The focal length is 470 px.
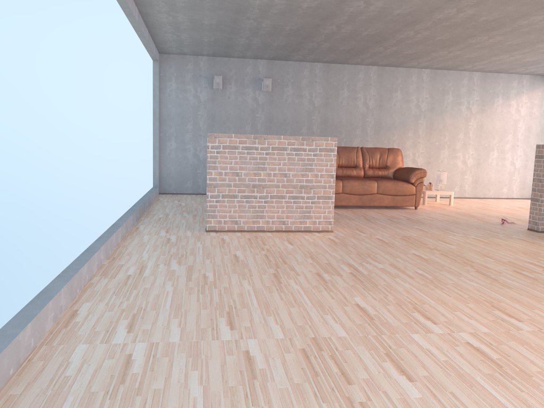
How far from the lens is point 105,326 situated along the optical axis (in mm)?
2445

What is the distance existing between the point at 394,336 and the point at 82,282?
1968mm

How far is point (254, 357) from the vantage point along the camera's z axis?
2144 millimetres

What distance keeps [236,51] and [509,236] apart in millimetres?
5034

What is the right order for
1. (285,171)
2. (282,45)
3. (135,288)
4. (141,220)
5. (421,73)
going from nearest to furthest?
1. (135,288)
2. (285,171)
3. (141,220)
4. (282,45)
5. (421,73)

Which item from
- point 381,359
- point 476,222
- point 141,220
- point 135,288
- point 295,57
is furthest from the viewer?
point 295,57

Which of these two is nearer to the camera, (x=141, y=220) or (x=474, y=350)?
(x=474, y=350)

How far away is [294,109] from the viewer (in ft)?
28.6

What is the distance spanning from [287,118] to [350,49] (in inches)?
73.1

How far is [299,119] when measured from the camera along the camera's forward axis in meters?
8.75

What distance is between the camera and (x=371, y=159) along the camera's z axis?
7977 mm

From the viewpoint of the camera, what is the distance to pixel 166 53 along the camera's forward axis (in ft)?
26.9

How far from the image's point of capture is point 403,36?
6.41 meters

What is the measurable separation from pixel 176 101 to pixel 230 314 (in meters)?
6.40

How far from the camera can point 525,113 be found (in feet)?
30.8

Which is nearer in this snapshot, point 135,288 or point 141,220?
point 135,288

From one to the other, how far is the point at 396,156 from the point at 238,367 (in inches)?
260

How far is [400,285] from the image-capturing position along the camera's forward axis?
3.34 m

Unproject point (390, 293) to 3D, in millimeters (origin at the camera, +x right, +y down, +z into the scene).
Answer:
(792, 597, 3142)

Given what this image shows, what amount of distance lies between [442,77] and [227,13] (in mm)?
5183

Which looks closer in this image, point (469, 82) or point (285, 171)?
point (285, 171)

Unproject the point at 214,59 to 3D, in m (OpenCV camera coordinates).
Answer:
(-1.03, -2.58, 8.39)

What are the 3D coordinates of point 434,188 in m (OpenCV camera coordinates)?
(2.99, -0.28, 8.65)
